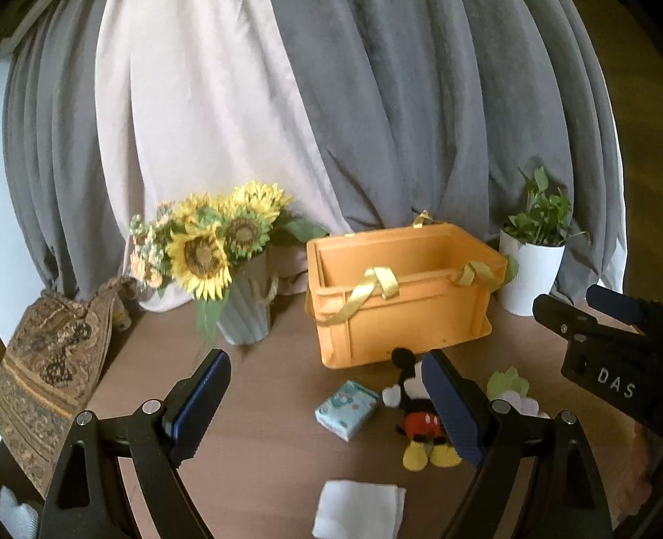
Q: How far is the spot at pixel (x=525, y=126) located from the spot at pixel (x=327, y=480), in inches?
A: about 25.4in
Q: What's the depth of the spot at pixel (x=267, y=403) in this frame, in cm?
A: about 33.3cm
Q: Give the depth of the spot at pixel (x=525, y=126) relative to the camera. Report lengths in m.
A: about 0.359m
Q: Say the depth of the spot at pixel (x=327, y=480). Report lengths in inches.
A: about 8.9in
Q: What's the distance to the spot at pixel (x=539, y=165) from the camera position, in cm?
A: about 37.7cm
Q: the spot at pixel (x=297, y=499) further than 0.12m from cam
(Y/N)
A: Y
